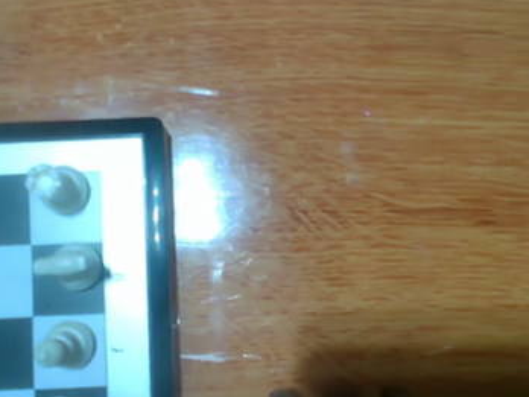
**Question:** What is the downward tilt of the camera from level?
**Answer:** ~83°

